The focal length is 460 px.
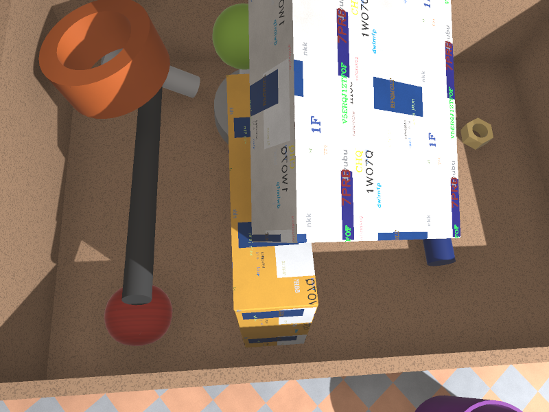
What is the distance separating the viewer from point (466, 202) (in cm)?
55.7

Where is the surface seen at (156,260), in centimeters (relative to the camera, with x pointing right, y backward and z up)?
(-12.8, -49.7, -6.0)

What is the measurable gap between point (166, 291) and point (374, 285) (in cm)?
22.8

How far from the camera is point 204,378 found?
0.31 meters

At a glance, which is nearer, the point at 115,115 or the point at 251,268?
the point at 251,268

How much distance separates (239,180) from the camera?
0.36m

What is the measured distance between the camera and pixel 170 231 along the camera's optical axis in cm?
51.0

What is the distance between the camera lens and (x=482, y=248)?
0.54 metres

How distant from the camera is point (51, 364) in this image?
17.80 inches

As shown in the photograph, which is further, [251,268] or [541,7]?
[541,7]

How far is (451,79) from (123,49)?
0.29 metres

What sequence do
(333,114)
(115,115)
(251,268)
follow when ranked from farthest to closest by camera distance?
(115,115) > (251,268) > (333,114)

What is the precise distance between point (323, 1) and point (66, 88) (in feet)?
0.82

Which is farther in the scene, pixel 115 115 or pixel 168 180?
pixel 168 180

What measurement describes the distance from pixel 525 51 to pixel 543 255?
269 mm

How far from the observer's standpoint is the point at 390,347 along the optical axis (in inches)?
19.22

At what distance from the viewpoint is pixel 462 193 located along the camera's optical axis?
560 millimetres

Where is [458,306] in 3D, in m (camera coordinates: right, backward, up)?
(0.206, -0.511, -0.113)

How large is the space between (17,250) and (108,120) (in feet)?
0.69

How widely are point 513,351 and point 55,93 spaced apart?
0.50 m

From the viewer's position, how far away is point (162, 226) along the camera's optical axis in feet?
1.68

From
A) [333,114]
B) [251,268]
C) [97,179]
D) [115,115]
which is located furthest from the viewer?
[97,179]

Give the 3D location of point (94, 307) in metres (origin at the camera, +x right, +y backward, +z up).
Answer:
(-0.188, -0.475, -0.105)
